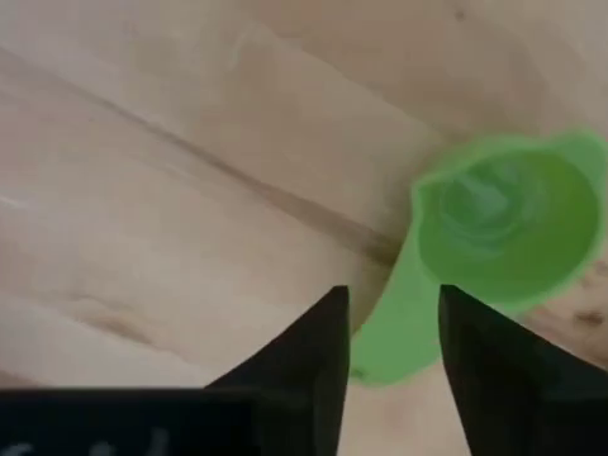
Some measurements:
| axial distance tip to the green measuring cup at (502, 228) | 4.9 centimeters |
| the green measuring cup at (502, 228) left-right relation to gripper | right |
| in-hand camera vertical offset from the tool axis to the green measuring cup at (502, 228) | up by 0.2 centimeters |
